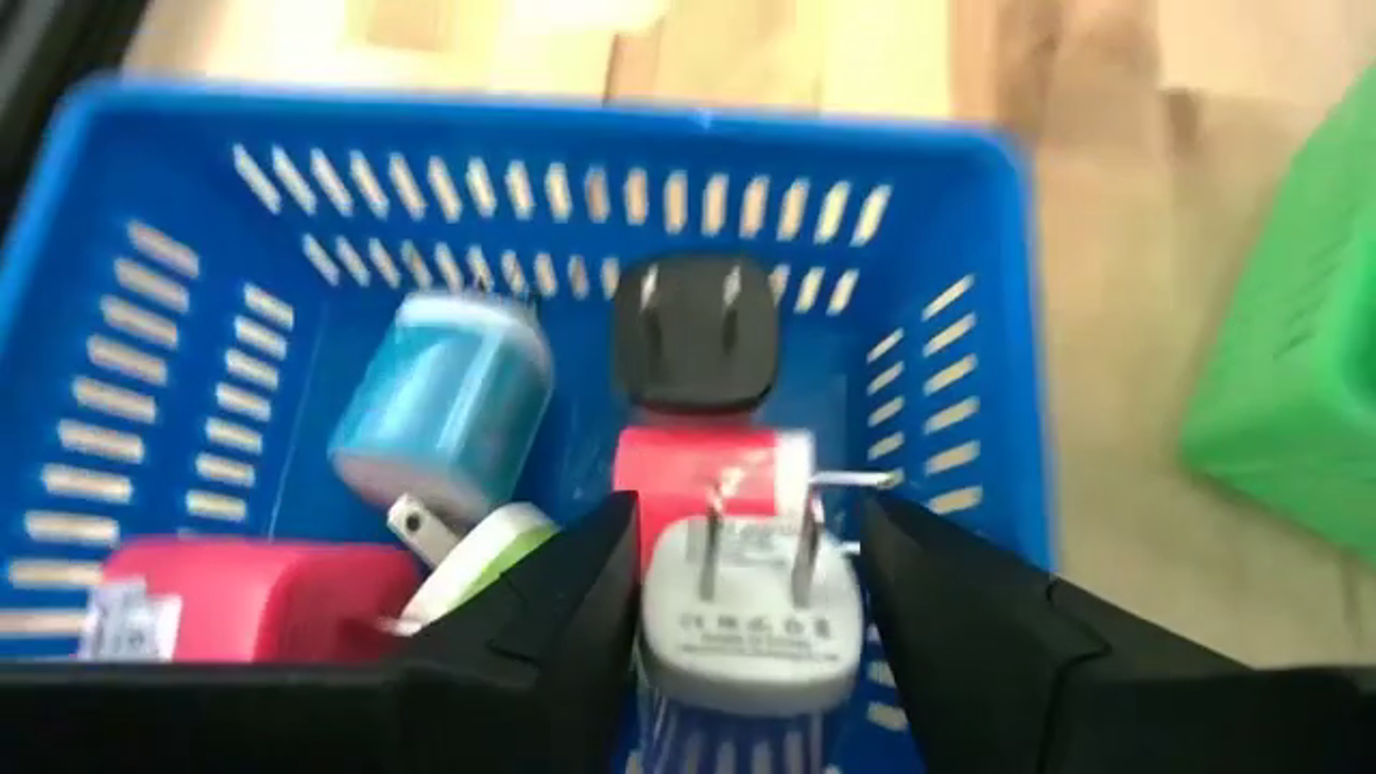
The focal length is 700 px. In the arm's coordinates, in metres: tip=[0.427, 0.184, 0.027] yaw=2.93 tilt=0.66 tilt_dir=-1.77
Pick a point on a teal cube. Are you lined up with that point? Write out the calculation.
Teal cube: pixel (441, 420)
Where the gripper would land if it went straight down: (758, 514)
Gap right in the picture ≈ -0.053 m
Gap up in the picture ≈ 0.016 m
Picture right, in the arm's axes = (cos(yaw), sin(yaw)) = (cos(2.93), sin(2.93)) = (-0.978, 0.210)
Picture up, in the arm's axes = (-sin(yaw), cos(yaw)) = (-0.210, -0.978)
Move = gap right × picture right + gap up × picture up = -0.053 × (-0.978, 0.210) + 0.016 × (-0.210, -0.978) = (0.048, -0.027) m
Goal = tip + move = (0.427, 0.184) + (0.048, -0.027) = (0.475, 0.157) m
Length of the move = √(0.048² + (-0.027)²) = 0.055 m
Lined up (within 0.02 m)? 0.055 ≥ 0.02, so no
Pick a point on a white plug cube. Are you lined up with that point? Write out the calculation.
White plug cube: pixel (751, 615)
Where the gripper would land if it went straight down: (758, 514)
Gap right in the picture ≈ -0.002 m
Gap up in the picture ≈ -0.015 m
Picture right, in the arm's axes = (cos(yaw), sin(yaw)) = (cos(2.93), sin(2.93)) = (-0.978, 0.210)
Picture up, in the arm's axes = (-sin(yaw), cos(yaw)) = (-0.210, -0.978)
Move = gap right × picture right + gap up × picture up = -0.002 × (-0.978, 0.210) + (-0.015) × (-0.210, -0.978) = (0.005, 0.014) m
Goal = tip + move = (0.427, 0.184) + (0.005, 0.014) = (0.432, 0.198) m
Length of the move = √(0.005² + 0.014²) = 0.015 m
Lined up (within 0.02 m)? 0.015 < 0.02, so yes
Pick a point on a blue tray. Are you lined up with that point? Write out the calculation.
Blue tray: pixel (979, 342)
Where the gripper would land if it went straight down: (758, 514)
Gap right in the picture ≈ 0.036 m
Gap up in the picture ≈ 0.025 m
Picture right, in the arm's axes = (cos(yaw), sin(yaw)) = (cos(2.93), sin(2.93)) = (-0.978, 0.210)
Picture up, in the arm's axes = (-sin(yaw), cos(yaw)) = (-0.210, -0.978)
Move = gap right × picture right + gap up × picture up = 0.036 × (-0.978, 0.210) + 0.025 × (-0.210, -0.978) = (-0.040, -0.017) m
Goal = tip + move = (0.427, 0.184) + (-0.040, -0.017) = (0.387, 0.167) m
Length of the move = √((-0.040)² + (-0.017)²) = 0.043 m
Lined up (within 0.02 m)? 0.043 ≥ 0.02, so no
